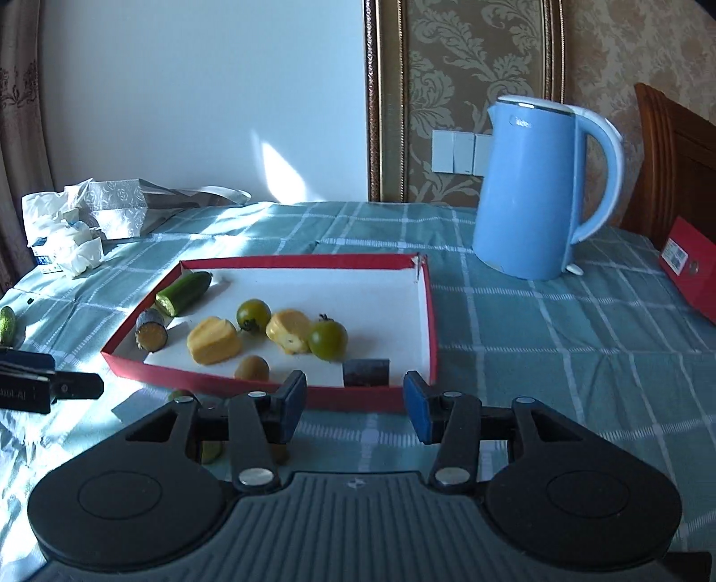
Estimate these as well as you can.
**If this photo were rotated a quarter turn clockwise, would the blue kettle end up above or below the green tomato at 329,336?
1: below 2: above**
1

**Putting the blue kettle and the green tomato at 329,336 in a lunchbox without changing their sideways order in the image, on which side does the green tomato at 329,336 end up: left or right?
1: left 2: right**
1

**If the picture were flipped upside down, would the blue kettle be below the green tomato at 329,336?
1: no 2: yes**
2

**If each had a box made to fit it snugly and you swapped their boxes, which would rattle around loosely, the blue kettle or the green tomato at 329,336?
1: the blue kettle 2: the green tomato**
2

**If you index the photo as a matrix with rows counted from the top, does the green tomato at 329,336 sit in a later row than the blue kettle?
1: no 2: yes**
2

**After setting the jaws for the blue kettle and then reaching for the green tomato at 329,336, is the jaw gap too narrow or too wide?
1: too narrow 2: too wide**
2

